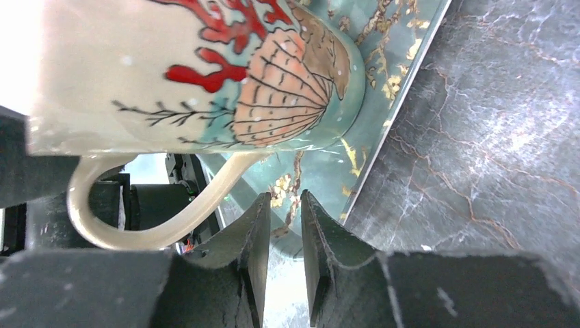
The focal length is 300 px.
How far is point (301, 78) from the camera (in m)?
0.12
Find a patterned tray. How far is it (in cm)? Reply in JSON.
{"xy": [391, 26], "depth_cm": 15.1}
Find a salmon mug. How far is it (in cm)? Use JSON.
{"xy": [182, 76], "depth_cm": 9.2}
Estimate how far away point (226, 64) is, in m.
0.10
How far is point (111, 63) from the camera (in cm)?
8.0
